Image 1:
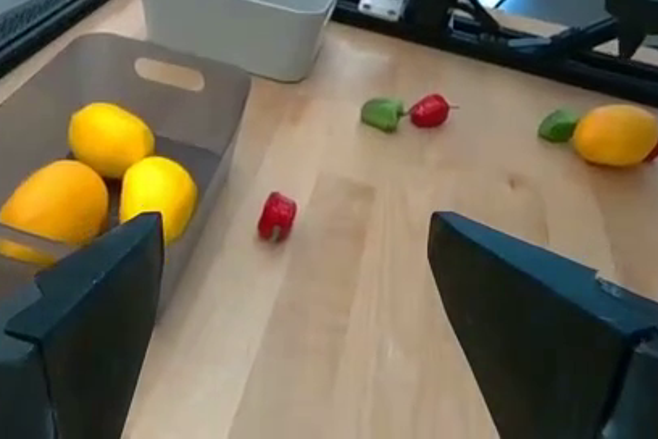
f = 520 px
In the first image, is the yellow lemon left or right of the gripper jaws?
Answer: left
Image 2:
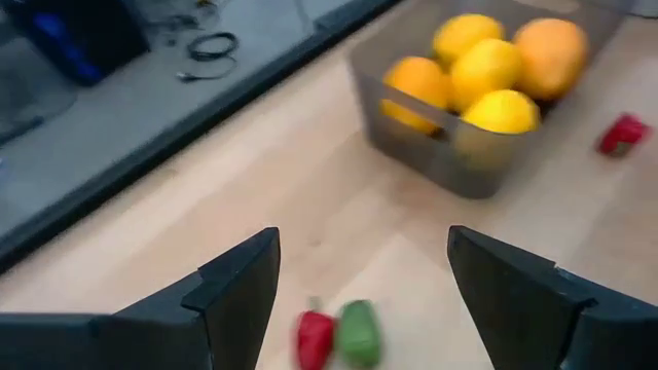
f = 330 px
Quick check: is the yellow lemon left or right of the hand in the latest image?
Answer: right
